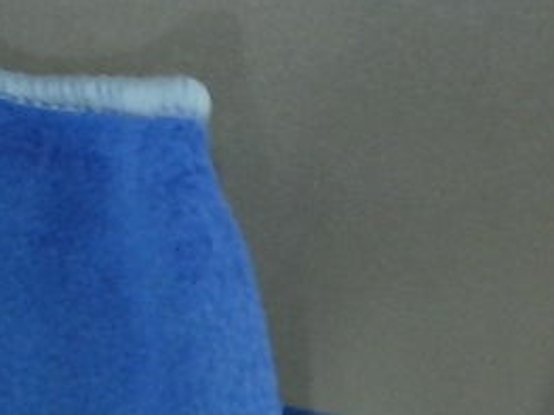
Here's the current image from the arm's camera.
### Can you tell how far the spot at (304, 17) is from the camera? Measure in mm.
Estimated at 172 mm.

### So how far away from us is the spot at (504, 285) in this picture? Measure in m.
Depth: 0.175 m.

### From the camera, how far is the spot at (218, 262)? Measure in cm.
Its depth is about 15.8 cm.

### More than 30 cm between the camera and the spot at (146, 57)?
No.

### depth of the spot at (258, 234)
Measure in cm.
Roughly 17.5 cm.

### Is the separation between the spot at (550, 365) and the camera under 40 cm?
Yes.

